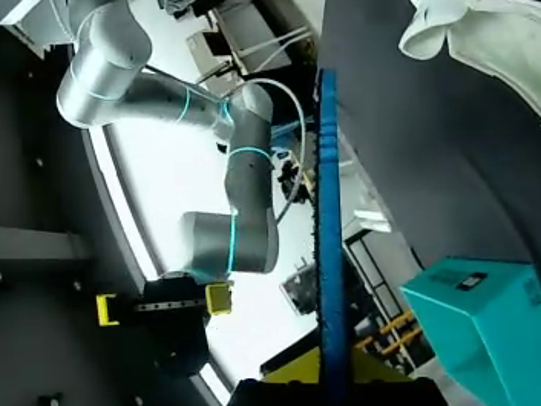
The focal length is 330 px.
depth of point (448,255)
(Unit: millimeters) I'd say 690 mm.
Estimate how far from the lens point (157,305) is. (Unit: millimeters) Around 324 mm.
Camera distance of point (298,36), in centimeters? Maybe 300.2 cm.
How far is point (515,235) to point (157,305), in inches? Somewhere around 20.1 in.
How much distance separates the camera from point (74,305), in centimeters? 267.2 cm.
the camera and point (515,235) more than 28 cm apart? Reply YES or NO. YES
